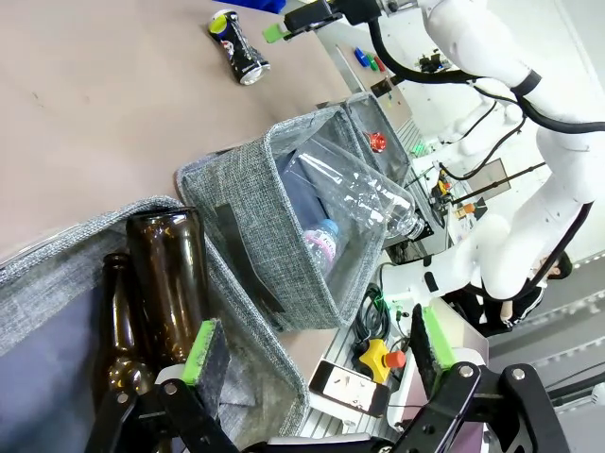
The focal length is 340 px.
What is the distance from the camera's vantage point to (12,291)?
0.578 feet

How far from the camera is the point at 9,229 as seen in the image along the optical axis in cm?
19.5

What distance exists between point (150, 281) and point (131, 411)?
14.7 cm

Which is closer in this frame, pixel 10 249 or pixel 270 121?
pixel 10 249

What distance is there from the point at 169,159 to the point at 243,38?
10.51 inches

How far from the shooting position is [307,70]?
29.73 inches

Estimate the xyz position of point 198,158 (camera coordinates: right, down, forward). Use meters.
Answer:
(-0.124, -0.087, 0.387)

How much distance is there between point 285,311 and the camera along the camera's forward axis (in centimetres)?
35.8

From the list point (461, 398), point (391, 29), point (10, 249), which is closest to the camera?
point (461, 398)

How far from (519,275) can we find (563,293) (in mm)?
2884

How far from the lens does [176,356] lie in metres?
0.215

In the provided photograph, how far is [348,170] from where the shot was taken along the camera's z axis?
506 mm

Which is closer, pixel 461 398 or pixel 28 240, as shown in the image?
pixel 461 398

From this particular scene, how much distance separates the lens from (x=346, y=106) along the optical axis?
626 millimetres

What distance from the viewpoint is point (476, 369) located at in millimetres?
89

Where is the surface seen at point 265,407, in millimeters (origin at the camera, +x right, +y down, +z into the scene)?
(-37, 172, 304)

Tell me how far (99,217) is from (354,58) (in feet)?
6.957

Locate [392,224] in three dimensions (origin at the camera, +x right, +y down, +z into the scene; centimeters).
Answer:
(13.6, -1.1, 50.6)

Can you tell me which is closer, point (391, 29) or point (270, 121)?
point (270, 121)

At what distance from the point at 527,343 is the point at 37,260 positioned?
3482 mm

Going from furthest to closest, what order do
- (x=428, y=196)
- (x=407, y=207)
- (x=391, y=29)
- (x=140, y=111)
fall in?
(x=391, y=29), (x=428, y=196), (x=407, y=207), (x=140, y=111)

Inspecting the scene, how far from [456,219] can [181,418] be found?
219.0 centimetres

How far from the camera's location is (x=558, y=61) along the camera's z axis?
6.546 feet
